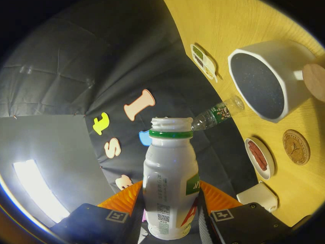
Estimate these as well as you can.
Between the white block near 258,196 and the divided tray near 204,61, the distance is 24.6 in.
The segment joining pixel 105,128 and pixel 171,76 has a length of 32.5 in.
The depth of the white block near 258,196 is 11.5 in.
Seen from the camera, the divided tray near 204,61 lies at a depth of 15.1 in.
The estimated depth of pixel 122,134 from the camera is 41.2 in.
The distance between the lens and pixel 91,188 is 46.4 in.
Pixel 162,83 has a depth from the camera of 35.3 in.
